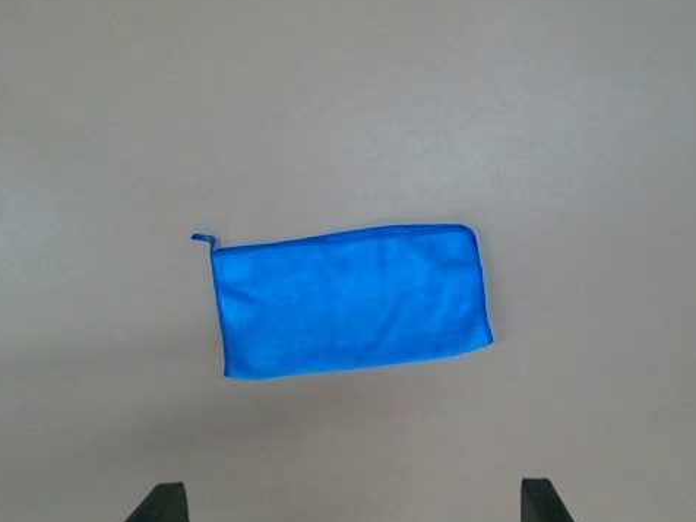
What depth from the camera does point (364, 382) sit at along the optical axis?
63.3 cm

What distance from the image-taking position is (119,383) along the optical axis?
2.152 ft

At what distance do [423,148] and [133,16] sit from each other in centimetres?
34.3

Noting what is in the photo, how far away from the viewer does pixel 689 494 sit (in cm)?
60.0

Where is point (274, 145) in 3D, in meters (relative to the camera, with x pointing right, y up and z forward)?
(-0.079, 0.124, 0.626)

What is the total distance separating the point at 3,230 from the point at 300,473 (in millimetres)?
427

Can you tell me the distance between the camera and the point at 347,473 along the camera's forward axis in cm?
63.9

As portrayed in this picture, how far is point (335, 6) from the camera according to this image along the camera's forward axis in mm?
614

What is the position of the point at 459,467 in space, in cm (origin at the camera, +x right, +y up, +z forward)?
(12.7, -23.4, 62.5)

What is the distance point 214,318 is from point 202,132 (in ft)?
0.67

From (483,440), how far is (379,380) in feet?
0.45

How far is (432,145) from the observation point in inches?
23.95

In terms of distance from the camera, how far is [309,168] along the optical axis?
624mm

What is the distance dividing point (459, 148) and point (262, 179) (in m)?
0.22

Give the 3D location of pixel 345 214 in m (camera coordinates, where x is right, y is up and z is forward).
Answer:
(-0.001, 0.051, 0.622)

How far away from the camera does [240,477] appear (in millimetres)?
649

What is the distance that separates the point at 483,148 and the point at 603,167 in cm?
13.0

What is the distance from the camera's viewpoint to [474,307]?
1.954 feet
